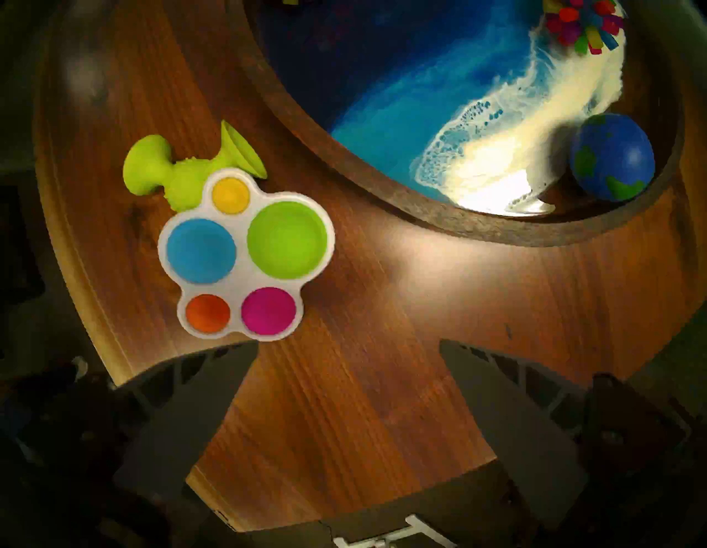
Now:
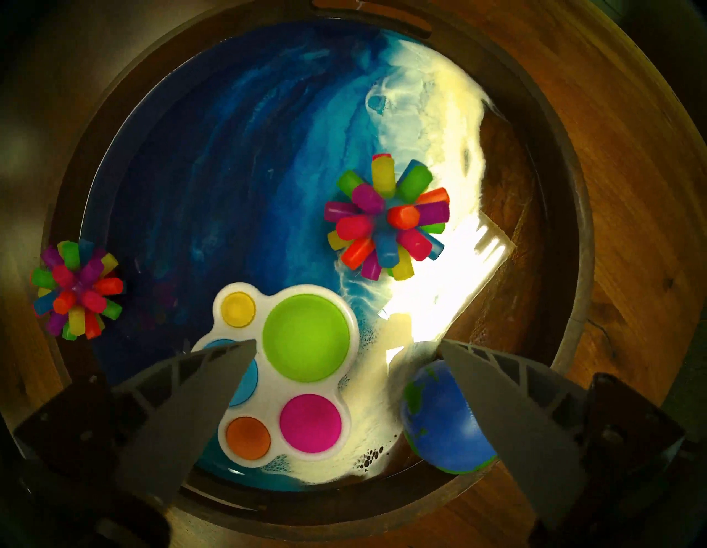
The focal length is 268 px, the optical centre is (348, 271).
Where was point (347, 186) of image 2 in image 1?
out of view
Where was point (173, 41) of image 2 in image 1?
out of view
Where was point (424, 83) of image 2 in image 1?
out of view
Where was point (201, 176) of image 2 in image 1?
out of view
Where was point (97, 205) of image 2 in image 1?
out of view
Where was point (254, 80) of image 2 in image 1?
out of view
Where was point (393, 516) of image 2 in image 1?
[551, 229]
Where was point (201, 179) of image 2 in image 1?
out of view
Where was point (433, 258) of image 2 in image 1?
[611, 47]
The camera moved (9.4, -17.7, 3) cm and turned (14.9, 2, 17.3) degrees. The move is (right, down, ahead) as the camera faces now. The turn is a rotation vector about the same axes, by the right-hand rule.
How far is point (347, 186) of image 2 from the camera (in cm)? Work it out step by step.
In image 1: out of view, so can't triangulate
Estimated depth ≈ 14.4 cm
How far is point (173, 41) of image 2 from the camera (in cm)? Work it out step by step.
In image 1: out of view, so can't triangulate
Estimated depth ≈ 18.9 cm
